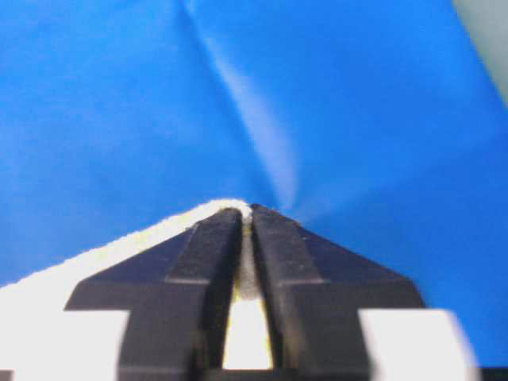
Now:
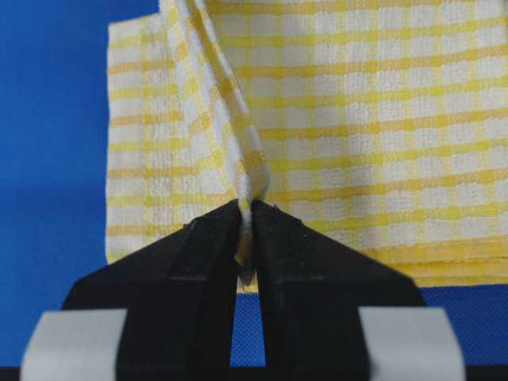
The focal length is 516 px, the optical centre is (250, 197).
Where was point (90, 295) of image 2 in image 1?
on the gripper
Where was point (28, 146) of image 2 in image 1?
out of view
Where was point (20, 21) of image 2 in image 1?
out of view
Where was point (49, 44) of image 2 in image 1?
out of view
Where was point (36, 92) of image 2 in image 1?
out of view
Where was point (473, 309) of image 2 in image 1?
out of view
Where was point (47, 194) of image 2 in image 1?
out of view
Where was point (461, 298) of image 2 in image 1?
out of view
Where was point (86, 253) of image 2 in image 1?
out of view
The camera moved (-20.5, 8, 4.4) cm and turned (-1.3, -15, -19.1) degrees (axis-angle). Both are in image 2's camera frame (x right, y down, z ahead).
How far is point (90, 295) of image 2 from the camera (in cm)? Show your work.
Match in image 1: it moves with the camera, so can't triangulate
Estimated depth ≈ 8.2 cm
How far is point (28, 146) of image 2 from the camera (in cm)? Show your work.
Match in image 1: out of view, so can't triangulate
Estimated depth ≈ 24.5 cm
